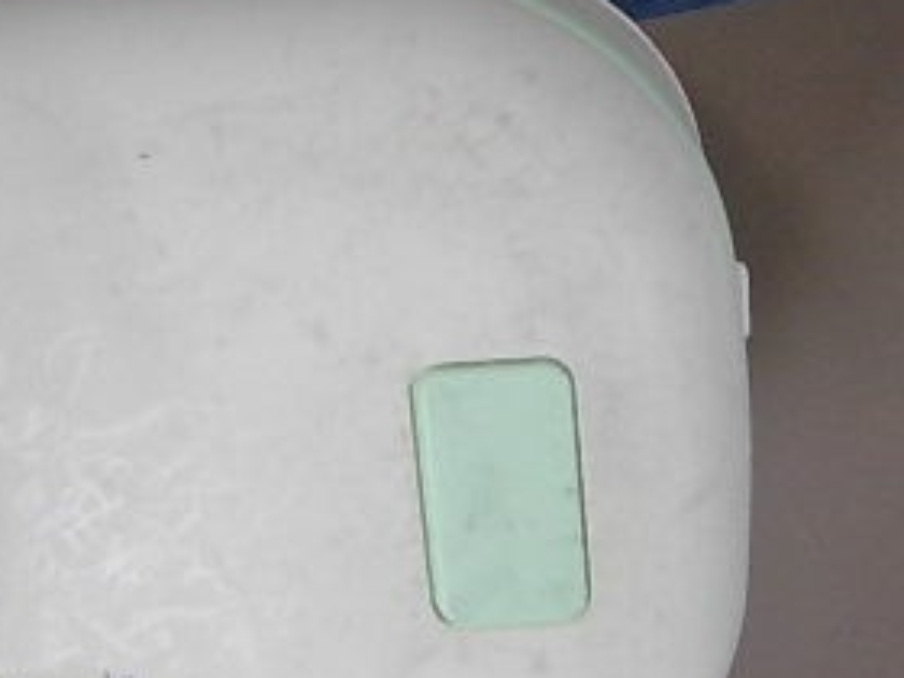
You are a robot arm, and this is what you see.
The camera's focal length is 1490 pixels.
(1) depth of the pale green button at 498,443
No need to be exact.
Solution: around 235 millimeters
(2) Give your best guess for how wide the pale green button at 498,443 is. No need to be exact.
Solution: around 25 millimeters
